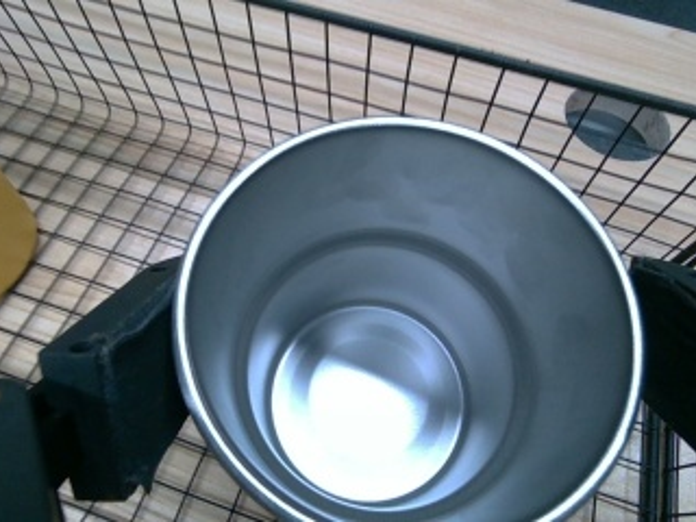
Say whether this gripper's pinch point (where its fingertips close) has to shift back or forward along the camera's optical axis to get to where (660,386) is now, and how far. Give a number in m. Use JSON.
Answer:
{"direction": "back", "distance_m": 0.036}

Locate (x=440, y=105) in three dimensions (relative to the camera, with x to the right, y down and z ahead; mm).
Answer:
(44, -74, 221)

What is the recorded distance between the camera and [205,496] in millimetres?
143

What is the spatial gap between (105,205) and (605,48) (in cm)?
25.3

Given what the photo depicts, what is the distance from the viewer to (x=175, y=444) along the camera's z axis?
0.150 meters

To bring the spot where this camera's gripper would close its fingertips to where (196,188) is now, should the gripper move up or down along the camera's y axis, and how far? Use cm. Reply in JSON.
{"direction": "up", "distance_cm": 3.6}

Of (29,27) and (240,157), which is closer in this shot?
(240,157)

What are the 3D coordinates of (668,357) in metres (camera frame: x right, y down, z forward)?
(0.052, 0.016, 0.073)

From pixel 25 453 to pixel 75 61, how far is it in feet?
0.775

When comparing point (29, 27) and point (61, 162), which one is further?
point (29, 27)

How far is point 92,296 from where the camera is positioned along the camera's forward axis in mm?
173

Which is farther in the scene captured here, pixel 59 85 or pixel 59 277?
pixel 59 85

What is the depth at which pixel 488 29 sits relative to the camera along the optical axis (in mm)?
248

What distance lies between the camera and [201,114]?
0.709 feet

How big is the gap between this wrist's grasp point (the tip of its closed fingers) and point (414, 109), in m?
0.134

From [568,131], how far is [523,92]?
0.101ft

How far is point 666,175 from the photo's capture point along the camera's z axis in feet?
0.661

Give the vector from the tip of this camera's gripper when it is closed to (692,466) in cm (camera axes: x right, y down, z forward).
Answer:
(9.3, 5.8, 3.0)

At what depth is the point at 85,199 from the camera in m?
0.194

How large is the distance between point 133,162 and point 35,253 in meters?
0.051

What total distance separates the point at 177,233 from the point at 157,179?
0.096 ft

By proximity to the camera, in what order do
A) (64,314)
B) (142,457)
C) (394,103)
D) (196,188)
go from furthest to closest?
(394,103)
(196,188)
(64,314)
(142,457)

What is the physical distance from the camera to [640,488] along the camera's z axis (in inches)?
5.60

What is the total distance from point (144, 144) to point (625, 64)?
0.781 feet

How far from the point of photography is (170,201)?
7.62 inches

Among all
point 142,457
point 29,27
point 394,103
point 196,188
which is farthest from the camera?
point 29,27

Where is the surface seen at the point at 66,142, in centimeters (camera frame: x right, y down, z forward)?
(-12.0, -5.1, 20.8)
